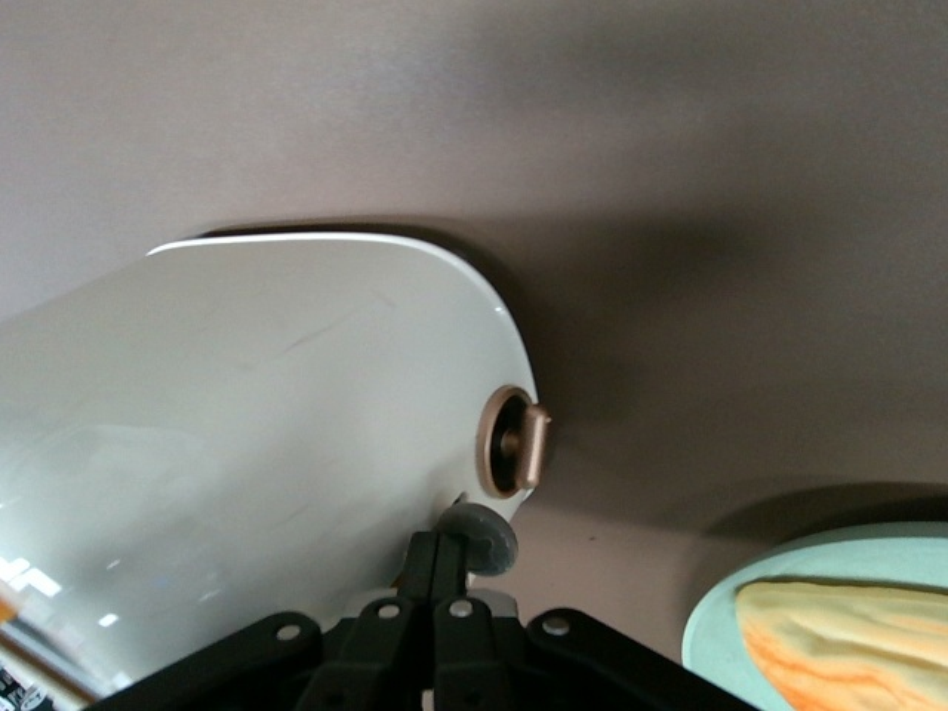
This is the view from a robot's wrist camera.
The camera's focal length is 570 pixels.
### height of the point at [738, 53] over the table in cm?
0.0

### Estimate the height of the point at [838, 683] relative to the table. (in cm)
3.7

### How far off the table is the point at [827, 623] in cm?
2.3

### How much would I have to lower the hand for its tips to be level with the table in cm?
9.8

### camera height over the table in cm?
18.1

